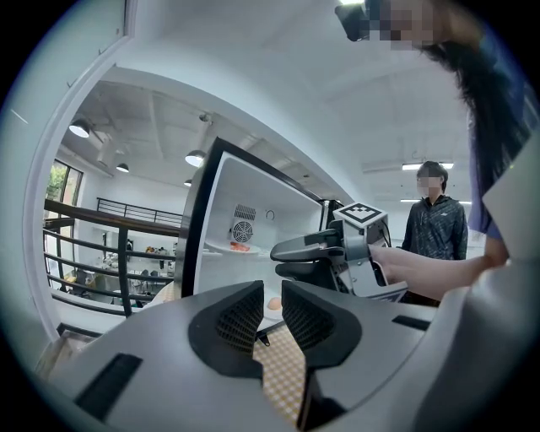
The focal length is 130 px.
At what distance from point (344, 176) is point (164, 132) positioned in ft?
15.735

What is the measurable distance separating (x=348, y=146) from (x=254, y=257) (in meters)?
3.561

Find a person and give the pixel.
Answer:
[434, 224]

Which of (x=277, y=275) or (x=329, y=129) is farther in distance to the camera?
(x=329, y=129)

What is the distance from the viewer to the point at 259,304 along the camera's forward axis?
0.305ft

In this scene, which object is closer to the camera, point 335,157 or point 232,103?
point 232,103

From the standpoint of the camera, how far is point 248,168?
257mm

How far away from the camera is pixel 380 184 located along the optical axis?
3765mm

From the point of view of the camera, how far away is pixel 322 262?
178 millimetres

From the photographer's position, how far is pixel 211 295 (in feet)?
0.227

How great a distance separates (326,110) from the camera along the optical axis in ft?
6.585

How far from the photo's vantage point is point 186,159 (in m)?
2.217

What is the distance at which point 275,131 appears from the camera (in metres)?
1.303

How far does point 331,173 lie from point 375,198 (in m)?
4.081

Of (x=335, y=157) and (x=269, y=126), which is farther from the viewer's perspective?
(x=335, y=157)

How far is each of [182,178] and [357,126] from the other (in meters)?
5.534

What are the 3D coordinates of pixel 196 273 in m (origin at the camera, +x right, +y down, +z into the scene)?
(-0.131, 0.098, 0.194)

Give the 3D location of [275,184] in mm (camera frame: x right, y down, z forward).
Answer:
(11, -85, 318)
